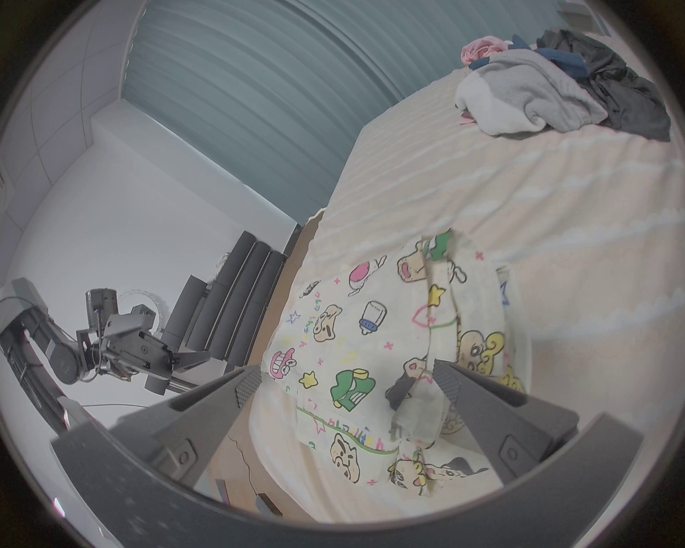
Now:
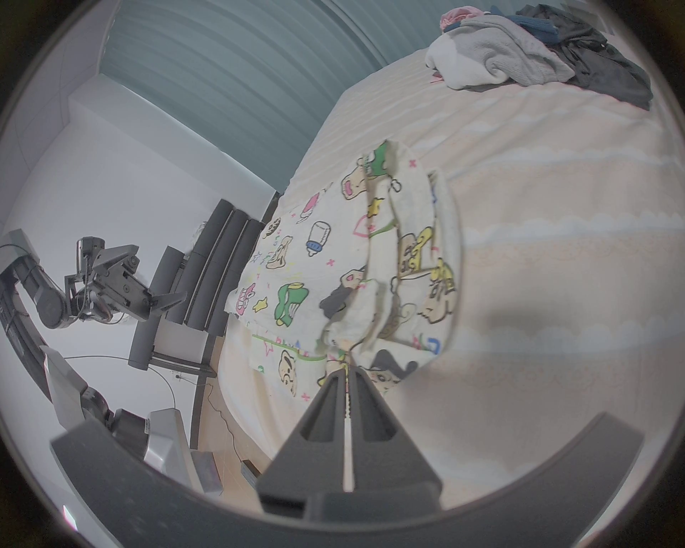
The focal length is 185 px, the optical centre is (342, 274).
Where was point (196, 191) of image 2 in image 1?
[220, 223]
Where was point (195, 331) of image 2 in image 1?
[214, 361]
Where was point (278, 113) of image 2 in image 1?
[299, 149]
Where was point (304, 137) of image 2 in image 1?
[324, 172]
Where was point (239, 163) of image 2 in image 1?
[261, 196]
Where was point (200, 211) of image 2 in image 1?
[224, 242]
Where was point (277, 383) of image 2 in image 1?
[329, 462]
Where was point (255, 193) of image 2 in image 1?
[278, 226]
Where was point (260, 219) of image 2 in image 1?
[282, 251]
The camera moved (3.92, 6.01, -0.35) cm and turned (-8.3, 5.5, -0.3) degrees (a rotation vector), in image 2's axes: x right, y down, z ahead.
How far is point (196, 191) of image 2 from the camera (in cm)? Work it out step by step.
In image 1: (220, 223)
Lens distortion: too large to triangulate
Depth ≈ 134.7 cm
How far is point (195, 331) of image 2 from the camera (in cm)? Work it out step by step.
In image 1: (214, 361)
Lens distortion: too large to triangulate
Depth ≈ 142.8 cm
